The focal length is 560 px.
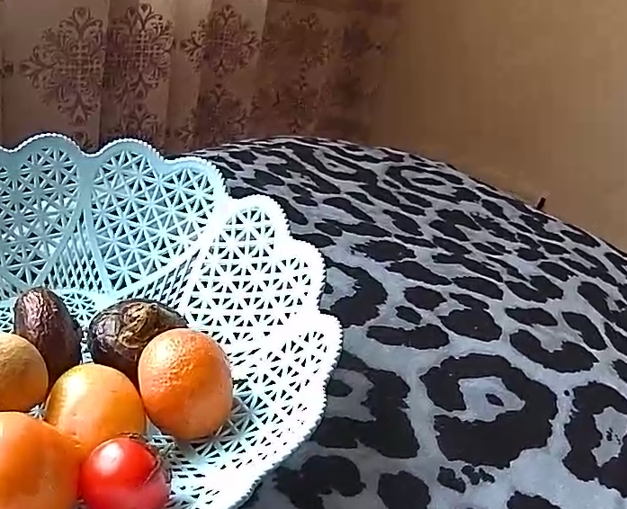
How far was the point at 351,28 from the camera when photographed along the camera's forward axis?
1495 millimetres

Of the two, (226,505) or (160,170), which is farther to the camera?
(160,170)

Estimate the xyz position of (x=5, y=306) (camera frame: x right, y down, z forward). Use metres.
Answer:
(-0.146, 0.019, 0.235)

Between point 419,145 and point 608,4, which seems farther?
point 419,145

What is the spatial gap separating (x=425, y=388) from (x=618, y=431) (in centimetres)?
11.1

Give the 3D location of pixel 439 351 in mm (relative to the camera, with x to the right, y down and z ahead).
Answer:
(66, 49, 282)

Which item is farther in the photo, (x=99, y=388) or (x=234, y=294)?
(x=234, y=294)

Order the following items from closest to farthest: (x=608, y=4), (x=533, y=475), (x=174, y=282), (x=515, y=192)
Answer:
(x=533, y=475)
(x=174, y=282)
(x=608, y=4)
(x=515, y=192)

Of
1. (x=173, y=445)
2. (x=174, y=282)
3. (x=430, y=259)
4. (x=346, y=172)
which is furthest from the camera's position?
(x=346, y=172)

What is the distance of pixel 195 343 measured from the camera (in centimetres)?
18.6

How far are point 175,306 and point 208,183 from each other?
63 mm

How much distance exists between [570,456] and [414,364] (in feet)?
0.30

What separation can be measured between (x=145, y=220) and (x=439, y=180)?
0.31 meters

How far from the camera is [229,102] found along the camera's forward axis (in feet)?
3.50

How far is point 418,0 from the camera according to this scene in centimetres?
154.8

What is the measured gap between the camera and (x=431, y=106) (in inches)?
64.82

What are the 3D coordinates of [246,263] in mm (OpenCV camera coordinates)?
(-30, 4, 254)

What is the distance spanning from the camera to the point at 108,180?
0.891 ft

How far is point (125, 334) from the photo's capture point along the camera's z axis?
8.22 inches

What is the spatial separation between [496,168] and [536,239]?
1.25m

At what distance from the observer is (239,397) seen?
0.21 metres

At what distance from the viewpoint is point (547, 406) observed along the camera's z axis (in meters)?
0.26

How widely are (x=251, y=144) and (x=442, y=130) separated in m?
1.29
